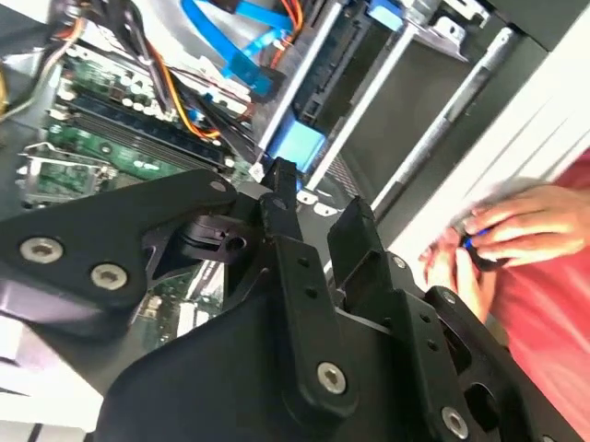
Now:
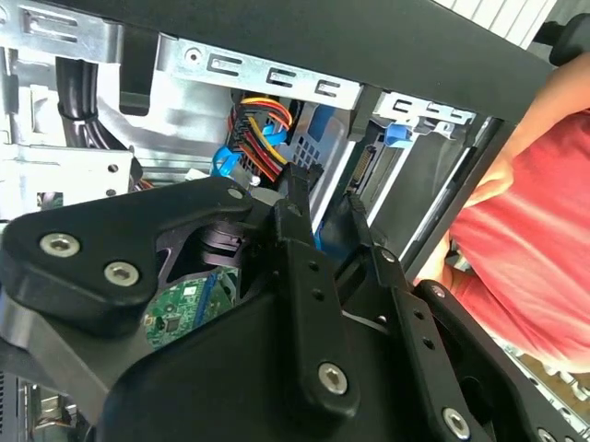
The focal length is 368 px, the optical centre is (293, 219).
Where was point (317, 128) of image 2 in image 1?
[318, 16]
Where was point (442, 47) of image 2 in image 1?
out of view
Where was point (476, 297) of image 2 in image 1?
hidden
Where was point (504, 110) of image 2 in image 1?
[527, 18]
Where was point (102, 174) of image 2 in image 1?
out of view
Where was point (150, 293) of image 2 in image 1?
on the gripper
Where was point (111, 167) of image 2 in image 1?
out of view
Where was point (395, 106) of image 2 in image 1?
out of view
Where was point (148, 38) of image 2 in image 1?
out of view
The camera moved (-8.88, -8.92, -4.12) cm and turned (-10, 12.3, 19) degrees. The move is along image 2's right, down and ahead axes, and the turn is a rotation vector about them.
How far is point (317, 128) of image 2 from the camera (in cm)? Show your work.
Same point in image 1: (318, 16)
Lens distortion: small
Without the rotation = (318, 16) rotated by (10, -12.3, -19) degrees = (147, -67)
Parallax in y = -67 − 128 = -195 px
Pixels from centre = -67 − 219 = -286 px
Depth = (focal length × move down − pixels from centre × move ahead) / parallax = (368 × (-8.92) − (-286) × (-4.12)) / (-195) = (-3282.56 − 1178.32) / (-195) = -4460.88 / (-195) = 22.9 cm
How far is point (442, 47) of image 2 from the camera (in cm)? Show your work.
Same point in image 1: out of view, so can't triangulate
Depth ≈ 15.7 cm
